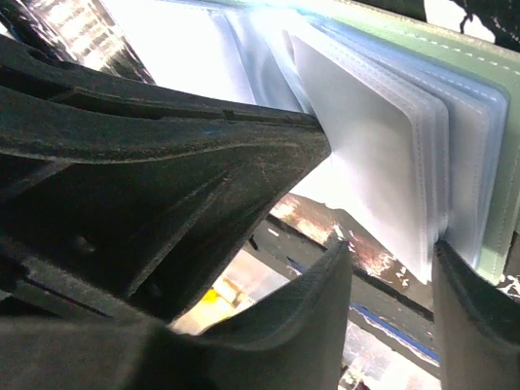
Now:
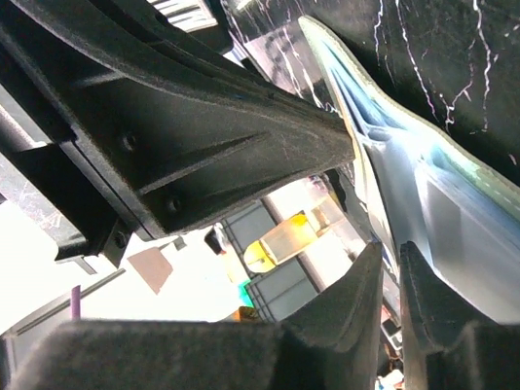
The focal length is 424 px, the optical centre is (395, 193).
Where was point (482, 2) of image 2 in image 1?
out of view
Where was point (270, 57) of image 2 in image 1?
hidden
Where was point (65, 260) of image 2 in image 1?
out of view
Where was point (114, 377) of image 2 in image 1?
on the gripper
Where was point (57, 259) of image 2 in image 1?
out of view
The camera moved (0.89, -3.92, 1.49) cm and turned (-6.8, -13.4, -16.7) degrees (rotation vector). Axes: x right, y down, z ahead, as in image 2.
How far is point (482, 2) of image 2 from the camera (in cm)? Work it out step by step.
Match in image 1: out of view, so can't triangulate
Depth ≈ 6.8 cm
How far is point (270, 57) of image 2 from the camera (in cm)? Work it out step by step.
Match in image 1: hidden, so can't triangulate
Depth ≈ 29.4 cm
